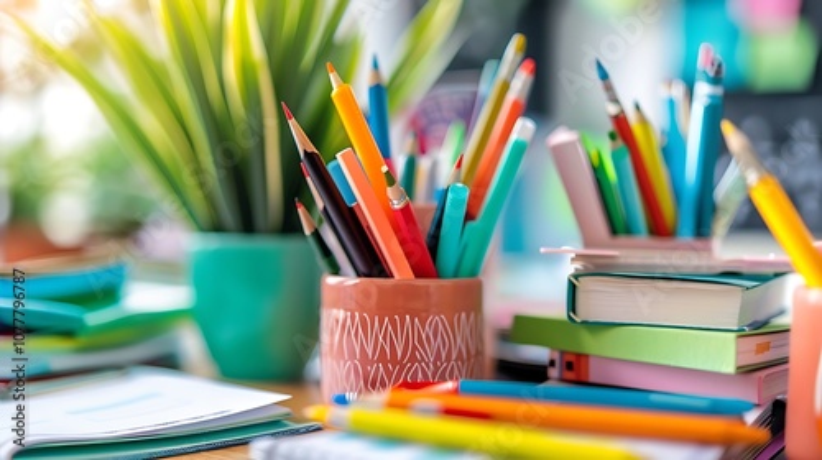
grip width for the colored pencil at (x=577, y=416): 0.9 centimeters
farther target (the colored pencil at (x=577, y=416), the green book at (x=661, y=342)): the green book
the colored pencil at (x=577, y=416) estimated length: 16.4 centimeters
